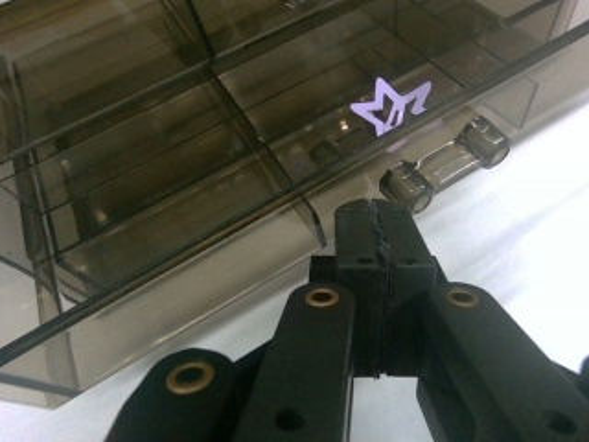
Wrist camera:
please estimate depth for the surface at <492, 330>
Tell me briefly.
About 2.4 inches from the camera.
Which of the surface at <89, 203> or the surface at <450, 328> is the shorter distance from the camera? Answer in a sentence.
The surface at <450, 328> is closer.
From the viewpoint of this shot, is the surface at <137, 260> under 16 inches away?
yes
